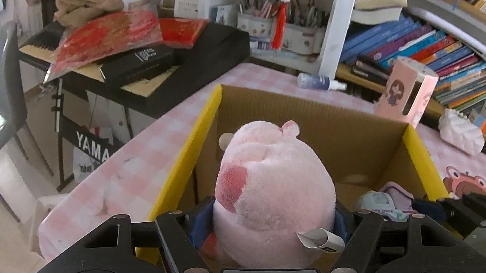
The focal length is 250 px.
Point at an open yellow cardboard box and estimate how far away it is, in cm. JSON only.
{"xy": [199, 139], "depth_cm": 21.5}
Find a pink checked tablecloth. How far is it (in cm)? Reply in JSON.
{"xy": [141, 149], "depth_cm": 33.4}
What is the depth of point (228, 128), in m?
0.297
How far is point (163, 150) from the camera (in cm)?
34.0
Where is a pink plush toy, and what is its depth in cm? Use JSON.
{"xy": [273, 186], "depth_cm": 10.4}
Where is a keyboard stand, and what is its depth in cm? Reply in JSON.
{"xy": [57, 117], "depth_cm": 87.1}
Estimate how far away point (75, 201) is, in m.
0.239
